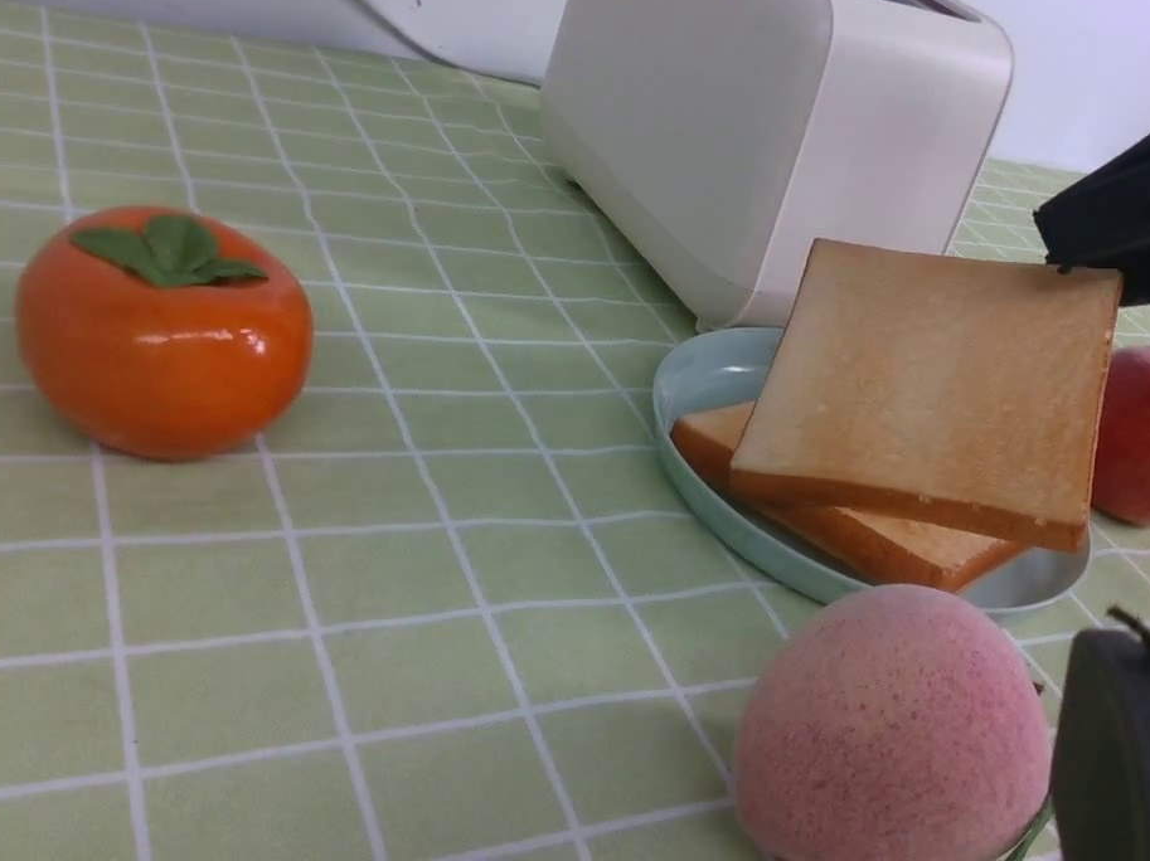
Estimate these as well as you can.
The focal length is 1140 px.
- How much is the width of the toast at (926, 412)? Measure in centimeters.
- ~12cm
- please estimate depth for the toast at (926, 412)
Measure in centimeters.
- ~38cm
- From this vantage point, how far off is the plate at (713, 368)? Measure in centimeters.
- ~50cm
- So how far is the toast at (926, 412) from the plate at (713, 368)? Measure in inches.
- ~5in
